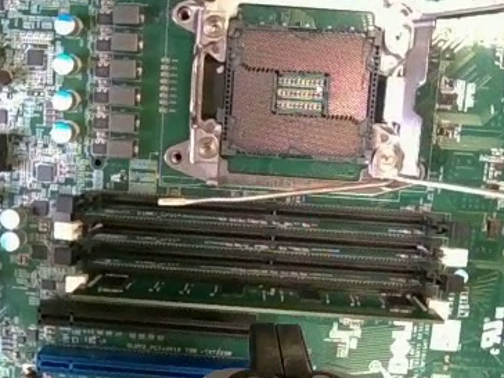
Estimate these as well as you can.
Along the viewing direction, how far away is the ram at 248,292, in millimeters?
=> Approximately 214 mm.
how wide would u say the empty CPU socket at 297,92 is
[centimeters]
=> Somewhere near 5.8 cm.
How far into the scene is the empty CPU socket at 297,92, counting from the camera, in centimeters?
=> 21.3 cm from the camera.
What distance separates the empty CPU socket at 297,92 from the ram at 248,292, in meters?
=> Estimated: 0.081 m.
